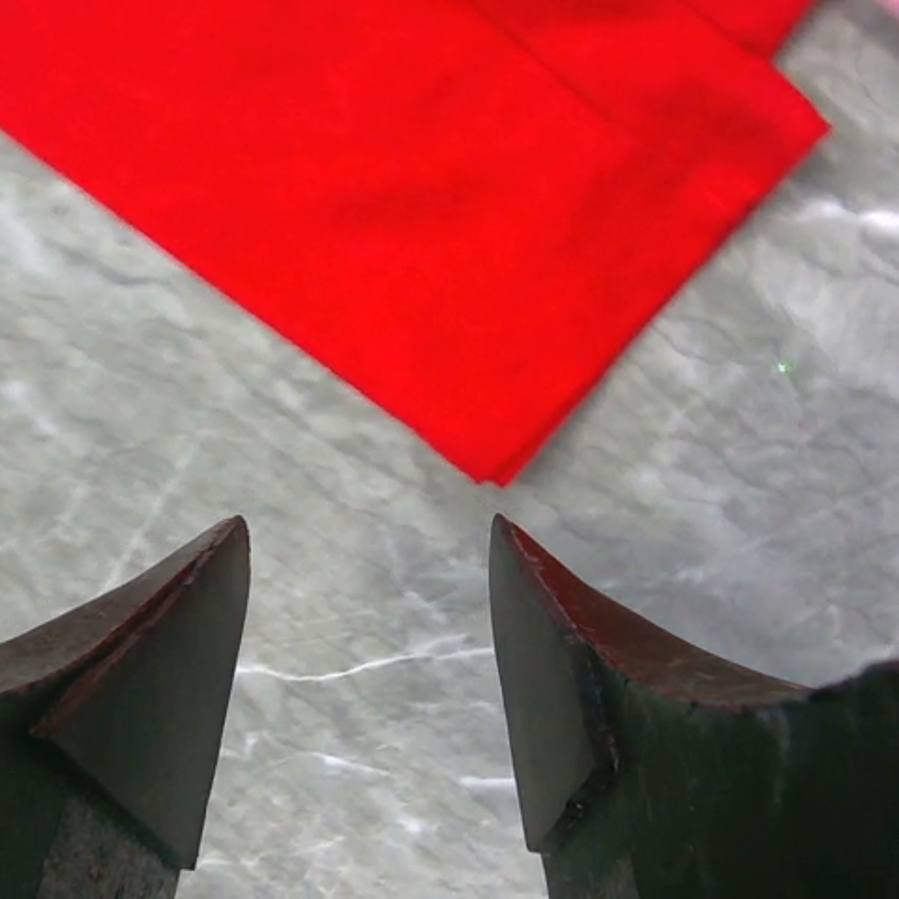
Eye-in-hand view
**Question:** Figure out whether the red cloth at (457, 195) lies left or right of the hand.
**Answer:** right

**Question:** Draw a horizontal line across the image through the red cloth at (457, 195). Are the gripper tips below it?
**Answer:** yes

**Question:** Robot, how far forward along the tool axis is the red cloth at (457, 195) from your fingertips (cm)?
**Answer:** ~6.6 cm

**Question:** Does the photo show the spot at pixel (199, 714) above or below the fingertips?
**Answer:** below

